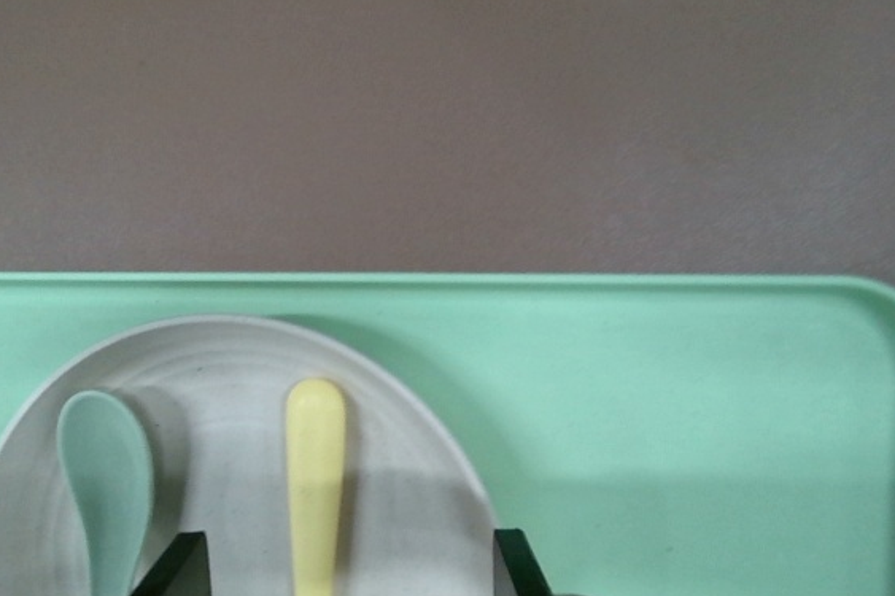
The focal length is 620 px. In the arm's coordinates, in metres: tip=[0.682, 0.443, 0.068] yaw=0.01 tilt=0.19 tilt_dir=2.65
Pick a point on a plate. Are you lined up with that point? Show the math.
Plate: pixel (205, 380)
Going straight down, the gripper lands at: (390, 486)
Offset right in the picture ≈ -0.070 m
Offset up in the picture ≈ 0.040 m
Picture right, in the arm's axes = (cos(yaw), sin(yaw)) = (cos(0.01), sin(0.01)) = (1.000, 0.010)
Picture up, in the arm's axes = (-sin(yaw), cos(yaw)) = (-0.010, 1.000)
Move = offset right × picture right + offset up × picture up = -0.070 × (1.000, 0.010) + 0.040 × (-0.010, 1.000) = (-0.070, 0.039) m
New position = tip + move = (0.682, 0.443) + (-0.070, 0.039) = (0.612, 0.482) m
Length of the move = √((-0.070)² + 0.039²) = 0.080 m
Lined up (within 0.02 m)? 0.080 ≥ 0.02, so no
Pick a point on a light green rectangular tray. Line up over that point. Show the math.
Light green rectangular tray: pixel (682, 436)
Going straight down, the gripper lands at: (390, 486)
Offset right in the picture ≈ 0.103 m
Offset up in the picture ≈ 0.020 m
Picture right, in the arm's axes = (cos(yaw), sin(yaw)) = (cos(0.01), sin(0.01)) = (1.000, 0.010)
Picture up, in the arm's axes = (-sin(yaw), cos(yaw)) = (-0.010, 1.000)
Move = offset right × picture right + offset up × picture up = 0.103 × (1.000, 0.010) + 0.020 × (-0.010, 1.000) = (0.103, 0.021) m
New position = tip + move = (0.682, 0.443) + (0.103, 0.021) = (0.785, 0.464) m
Length of the move = √(0.103² + 0.021²) = 0.105 m
Lined up before the move (within 0.02 m)? 0.105 ≥ 0.02, so no
